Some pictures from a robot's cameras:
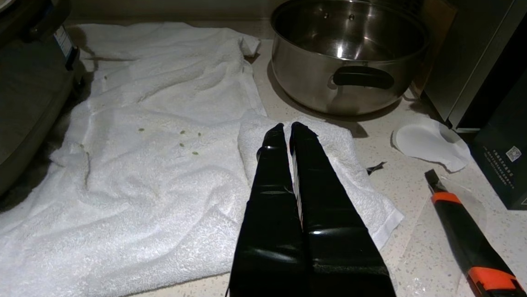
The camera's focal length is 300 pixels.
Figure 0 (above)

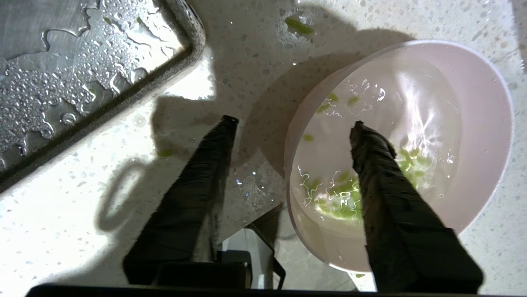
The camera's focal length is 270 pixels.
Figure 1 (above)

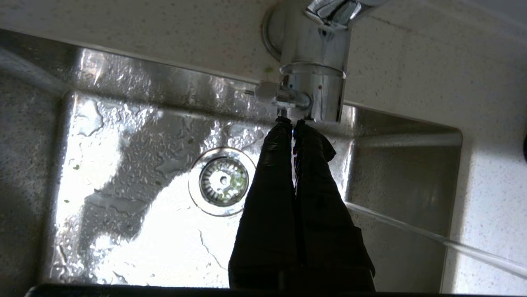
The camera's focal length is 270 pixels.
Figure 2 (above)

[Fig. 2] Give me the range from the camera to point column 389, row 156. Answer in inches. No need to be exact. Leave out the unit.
17

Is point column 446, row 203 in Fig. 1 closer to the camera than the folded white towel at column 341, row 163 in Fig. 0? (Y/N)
Y.

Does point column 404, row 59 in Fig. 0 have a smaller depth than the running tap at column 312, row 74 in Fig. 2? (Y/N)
N.

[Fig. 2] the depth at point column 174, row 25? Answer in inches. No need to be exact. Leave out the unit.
9

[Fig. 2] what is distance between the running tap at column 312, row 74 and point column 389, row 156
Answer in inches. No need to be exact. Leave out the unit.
12

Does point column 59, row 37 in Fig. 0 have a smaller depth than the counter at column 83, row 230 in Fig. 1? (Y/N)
N.

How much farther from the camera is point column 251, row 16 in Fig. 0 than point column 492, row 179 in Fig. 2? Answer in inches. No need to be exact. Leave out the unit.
14

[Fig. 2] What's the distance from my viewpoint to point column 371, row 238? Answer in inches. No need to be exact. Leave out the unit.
18

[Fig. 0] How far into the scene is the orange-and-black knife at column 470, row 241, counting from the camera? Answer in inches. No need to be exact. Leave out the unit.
13

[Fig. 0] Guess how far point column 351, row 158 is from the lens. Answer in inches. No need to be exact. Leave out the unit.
13

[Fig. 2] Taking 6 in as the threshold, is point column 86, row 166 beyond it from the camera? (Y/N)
Y.

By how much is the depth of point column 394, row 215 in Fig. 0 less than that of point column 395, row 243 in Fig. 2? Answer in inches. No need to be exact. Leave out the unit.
3

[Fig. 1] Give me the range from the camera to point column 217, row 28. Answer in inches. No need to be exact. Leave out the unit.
5

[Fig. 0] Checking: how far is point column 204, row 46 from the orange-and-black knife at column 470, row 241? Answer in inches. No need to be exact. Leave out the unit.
21

